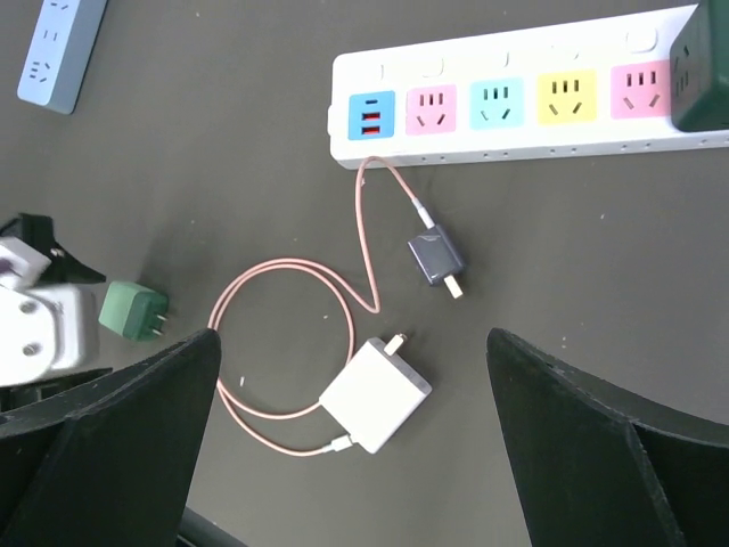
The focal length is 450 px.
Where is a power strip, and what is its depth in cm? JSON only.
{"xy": [571, 90], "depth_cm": 27.3}
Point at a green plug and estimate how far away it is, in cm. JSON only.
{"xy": [132, 310], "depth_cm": 36.8}
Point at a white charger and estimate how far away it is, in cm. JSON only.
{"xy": [378, 390], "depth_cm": 29.7}
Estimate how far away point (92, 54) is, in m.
0.433
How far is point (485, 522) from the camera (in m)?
0.300
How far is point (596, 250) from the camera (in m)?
0.291
